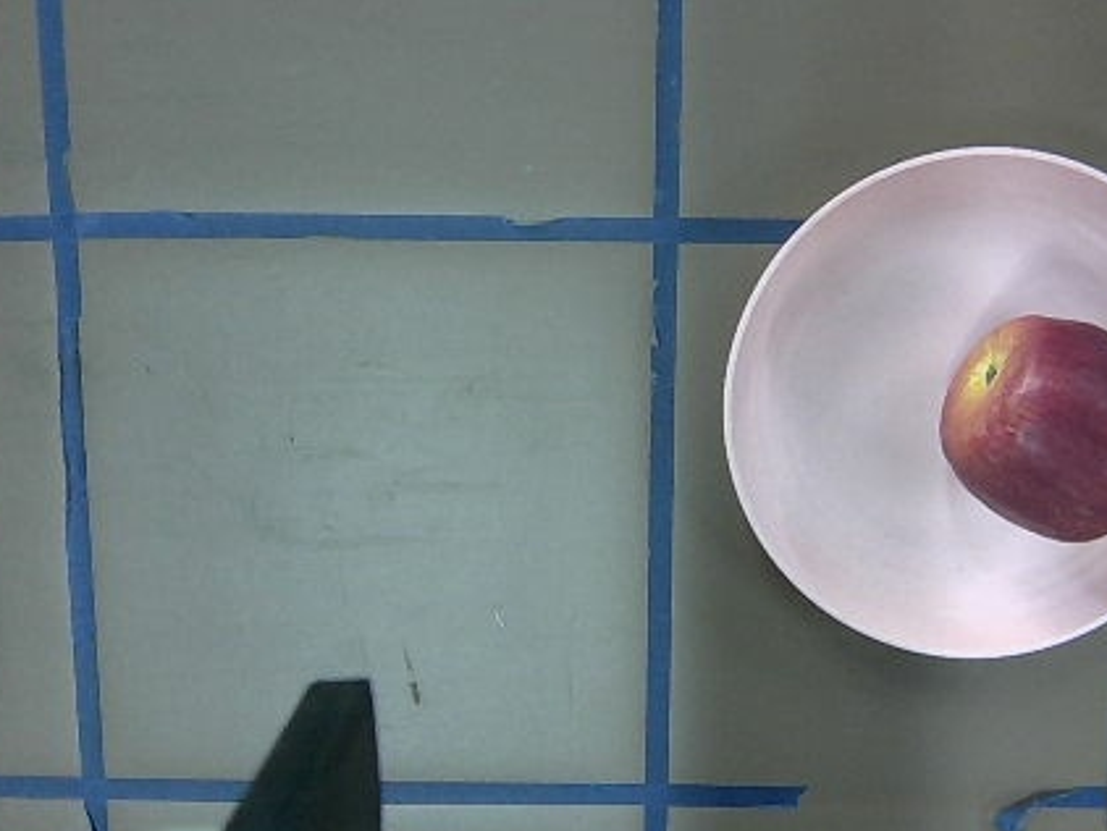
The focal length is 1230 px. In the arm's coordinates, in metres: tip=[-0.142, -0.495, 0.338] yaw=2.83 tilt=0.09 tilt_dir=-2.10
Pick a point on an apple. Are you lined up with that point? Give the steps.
Apple: at (1058, 423)
Where the gripper would land: (686, 409)
Error right in the image ≈ 0.124 m
Error up in the image ≈ 0.002 m
Image right, in the arm's axes = (cos(yaw), sin(yaw)) = (cos(2.83), sin(2.83)) = (-0.952, 0.307)
Image up, in the arm's axes = (-sin(yaw), cos(yaw)) = (-0.307, -0.952)
Move = error right × image right + error up × image up = 0.124 × (-0.952, 0.307) + 0.002 × (-0.307, -0.952) = (-0.119, 0.036) m
Target = tip + move = (-0.142, -0.495) + (-0.119, 0.036) = (-0.261, -0.459) m
Length of the move = √((-0.119)² + 0.036²) = 0.124 m
Lined up (within 0.02 m)? 0.124 ≥ 0.02, so no
